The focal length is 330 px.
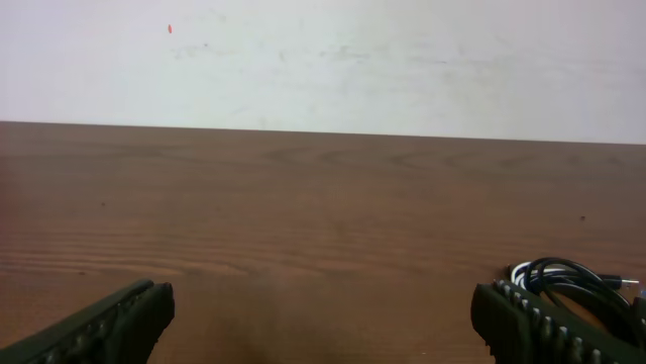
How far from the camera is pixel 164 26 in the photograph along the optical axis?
0.51m

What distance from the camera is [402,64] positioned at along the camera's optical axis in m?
0.57

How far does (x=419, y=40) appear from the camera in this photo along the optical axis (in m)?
0.55

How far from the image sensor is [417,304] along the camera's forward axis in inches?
11.70

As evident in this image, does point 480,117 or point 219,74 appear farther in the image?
point 480,117

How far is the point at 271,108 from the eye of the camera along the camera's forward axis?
0.59 meters

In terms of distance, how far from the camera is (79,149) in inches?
19.73

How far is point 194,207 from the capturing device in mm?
397

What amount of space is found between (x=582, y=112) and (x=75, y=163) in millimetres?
884

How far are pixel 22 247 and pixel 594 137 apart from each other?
92.9cm

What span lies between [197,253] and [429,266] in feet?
0.78

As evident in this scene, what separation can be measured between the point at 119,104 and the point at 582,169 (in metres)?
0.81

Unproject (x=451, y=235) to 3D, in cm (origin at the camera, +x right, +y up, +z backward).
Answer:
(14.9, -6.2, -38.6)

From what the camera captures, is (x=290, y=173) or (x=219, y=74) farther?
(x=219, y=74)

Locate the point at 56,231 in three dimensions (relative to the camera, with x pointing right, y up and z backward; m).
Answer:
(-0.288, -0.052, -0.346)

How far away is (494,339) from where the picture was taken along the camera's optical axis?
0.09 m

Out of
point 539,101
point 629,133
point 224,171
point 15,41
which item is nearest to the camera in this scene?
point 224,171
